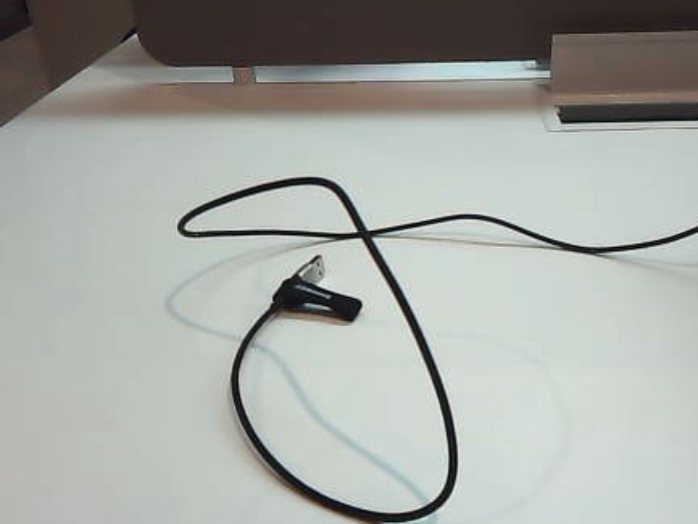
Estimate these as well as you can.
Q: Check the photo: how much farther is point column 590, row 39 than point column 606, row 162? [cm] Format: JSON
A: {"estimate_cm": 12.7}
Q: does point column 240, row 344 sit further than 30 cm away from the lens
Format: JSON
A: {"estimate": true}
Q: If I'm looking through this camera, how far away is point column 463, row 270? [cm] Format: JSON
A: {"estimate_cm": 43.1}
